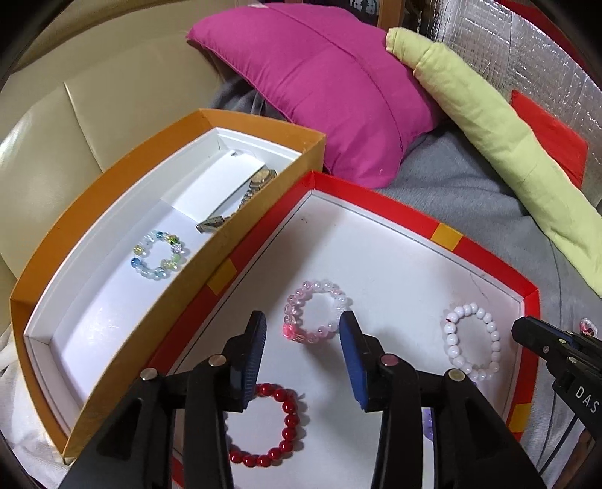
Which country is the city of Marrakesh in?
Morocco

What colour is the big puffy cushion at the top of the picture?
Magenta

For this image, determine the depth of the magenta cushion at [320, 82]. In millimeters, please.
200 mm

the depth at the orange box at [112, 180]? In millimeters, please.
185 mm

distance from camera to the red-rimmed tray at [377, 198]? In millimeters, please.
186 mm

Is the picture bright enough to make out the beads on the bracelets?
Yes, the scene is well lit and the individual beads can be made out.

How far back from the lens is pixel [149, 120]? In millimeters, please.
225 mm

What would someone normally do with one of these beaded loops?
They would normally wear it around the wrist as jewellery.

